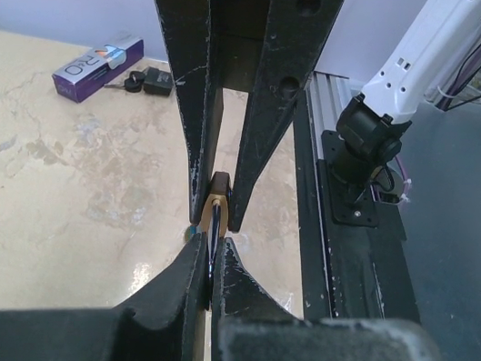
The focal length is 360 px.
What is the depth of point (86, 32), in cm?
73.7
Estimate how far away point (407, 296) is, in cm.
46.4
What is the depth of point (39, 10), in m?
0.709
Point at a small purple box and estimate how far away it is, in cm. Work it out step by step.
Location: (82, 77)
Edge pixels: (90, 50), (109, 81)
Apparent span = sqrt((109 - 90)^2 + (81 - 50)^2) = 36 px
True span: about 6.1 cm
Depth = focal length * true span / apparent span = 360 * 6.1 / 36 = 61.0 cm
